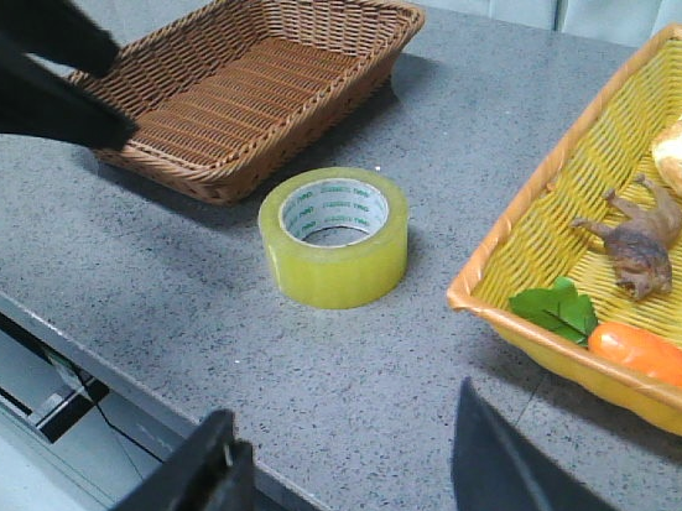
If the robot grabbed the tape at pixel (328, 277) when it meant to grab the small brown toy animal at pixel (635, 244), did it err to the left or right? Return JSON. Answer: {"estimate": "left"}
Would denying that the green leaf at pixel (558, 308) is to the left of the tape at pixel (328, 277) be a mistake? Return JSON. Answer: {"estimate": "no"}
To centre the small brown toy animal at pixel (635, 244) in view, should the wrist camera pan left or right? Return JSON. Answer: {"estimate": "right"}
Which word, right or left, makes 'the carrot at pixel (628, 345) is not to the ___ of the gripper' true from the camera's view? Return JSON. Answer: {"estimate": "left"}
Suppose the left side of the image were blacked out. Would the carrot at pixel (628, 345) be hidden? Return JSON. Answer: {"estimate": "no"}
